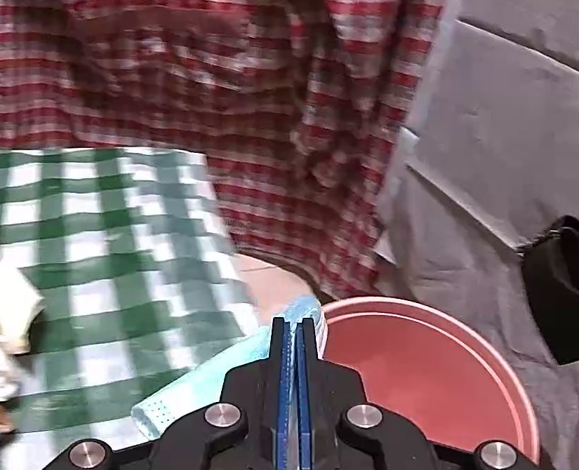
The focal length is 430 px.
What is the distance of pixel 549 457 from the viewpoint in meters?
0.345

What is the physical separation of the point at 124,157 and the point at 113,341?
238mm

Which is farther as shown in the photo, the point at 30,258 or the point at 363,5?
the point at 363,5

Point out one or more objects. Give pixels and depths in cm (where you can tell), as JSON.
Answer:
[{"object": "crumpled tissue", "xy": [3, 306], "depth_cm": 23.3}, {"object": "pink bin", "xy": [434, 369], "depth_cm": 42.4}, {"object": "light blue face mask", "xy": [196, 383]}, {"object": "red plaid shirt", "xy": [189, 11], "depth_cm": 56.0}, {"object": "strap", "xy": [571, 306], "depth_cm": 16.7}]

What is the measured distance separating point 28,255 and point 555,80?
0.492 metres

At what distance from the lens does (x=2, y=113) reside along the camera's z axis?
2.050ft

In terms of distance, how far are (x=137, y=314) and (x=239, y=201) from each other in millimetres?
490

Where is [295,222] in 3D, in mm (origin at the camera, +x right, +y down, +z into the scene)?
(10, -23, 760)

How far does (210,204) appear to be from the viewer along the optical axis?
0.422m

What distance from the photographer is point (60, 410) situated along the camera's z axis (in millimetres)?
224

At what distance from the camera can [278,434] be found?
0.078m

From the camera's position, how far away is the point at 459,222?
0.462m

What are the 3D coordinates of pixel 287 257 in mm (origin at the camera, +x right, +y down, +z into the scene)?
(-4, 41, 806)

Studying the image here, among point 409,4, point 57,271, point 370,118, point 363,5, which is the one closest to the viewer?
point 57,271

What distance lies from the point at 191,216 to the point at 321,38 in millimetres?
291

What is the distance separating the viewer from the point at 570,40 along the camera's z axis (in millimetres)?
306

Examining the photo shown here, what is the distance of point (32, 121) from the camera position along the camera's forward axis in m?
0.683
